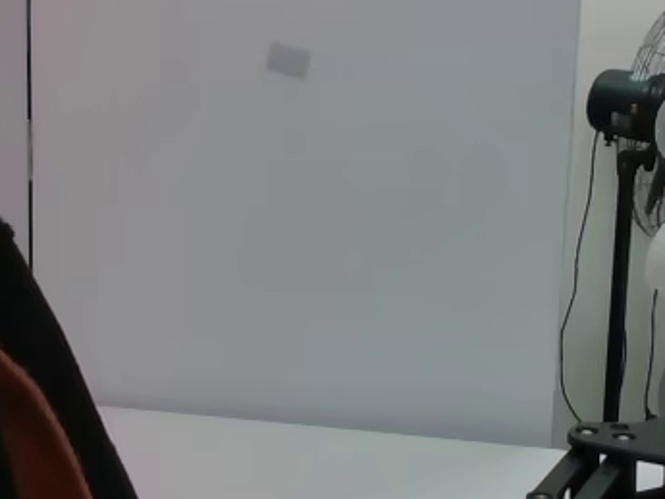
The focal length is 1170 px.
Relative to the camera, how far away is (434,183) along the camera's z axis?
83.0cm

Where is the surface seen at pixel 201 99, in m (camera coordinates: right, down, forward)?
(-0.095, -0.109, 0.867)

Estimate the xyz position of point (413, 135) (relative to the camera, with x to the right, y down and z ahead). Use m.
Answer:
(0.057, -0.080, 0.830)

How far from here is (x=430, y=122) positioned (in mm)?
825

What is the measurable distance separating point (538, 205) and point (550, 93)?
3.02 inches

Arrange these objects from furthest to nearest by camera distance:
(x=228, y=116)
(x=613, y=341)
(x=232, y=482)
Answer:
(x=613, y=341), (x=228, y=116), (x=232, y=482)

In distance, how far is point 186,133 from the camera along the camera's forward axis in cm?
87.4

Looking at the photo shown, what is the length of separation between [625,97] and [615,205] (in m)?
0.275

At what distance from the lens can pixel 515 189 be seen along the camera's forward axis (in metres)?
0.815

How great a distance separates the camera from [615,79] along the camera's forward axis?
2506 mm

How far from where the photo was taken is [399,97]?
2.718ft

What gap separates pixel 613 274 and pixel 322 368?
185.2 centimetres

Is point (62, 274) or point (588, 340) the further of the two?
point (588, 340)

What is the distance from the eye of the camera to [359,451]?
80.2 centimetres

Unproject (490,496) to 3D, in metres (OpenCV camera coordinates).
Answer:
(0.097, 0.152, 0.712)

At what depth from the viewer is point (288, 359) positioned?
0.877 m

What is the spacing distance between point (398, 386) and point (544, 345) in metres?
0.112

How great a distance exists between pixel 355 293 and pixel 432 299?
5.8 centimetres

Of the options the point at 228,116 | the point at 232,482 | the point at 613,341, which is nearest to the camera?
the point at 232,482

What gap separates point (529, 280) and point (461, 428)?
0.394 feet

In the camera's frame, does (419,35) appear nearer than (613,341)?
Yes

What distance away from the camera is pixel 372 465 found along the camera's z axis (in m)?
0.773

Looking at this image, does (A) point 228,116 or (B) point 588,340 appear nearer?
(A) point 228,116
